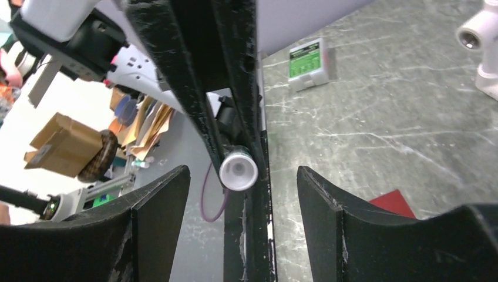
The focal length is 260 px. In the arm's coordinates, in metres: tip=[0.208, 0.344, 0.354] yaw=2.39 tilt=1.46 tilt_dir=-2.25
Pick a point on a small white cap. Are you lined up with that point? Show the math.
Small white cap: at (239, 167)
Spot straight below the gripper: (243, 171)
Offset right in the image ≈ 0.005 m
Offset up in the image ≈ -0.002 m
Image right, in the arm's axes = (cos(yaw), sin(yaw)) = (cos(2.39), sin(2.39)) = (-0.731, 0.683)
Image up, in the arm's axes = (-sin(yaw), cos(yaw)) = (-0.683, -0.731)
Move = offset right * image right + offset up * image up = 0.005 * (-0.731, 0.683) + (-0.002) * (-0.683, -0.731) = (-0.002, 0.005) m
Target = tip + move = (0.208, 0.344) + (-0.002, 0.005) = (0.206, 0.349) m
Length of the move = sqrt((-0.002)^2 + 0.005^2) = 0.005 m
Lined up (within 0.02 m)? 0.005 < 0.02, so yes
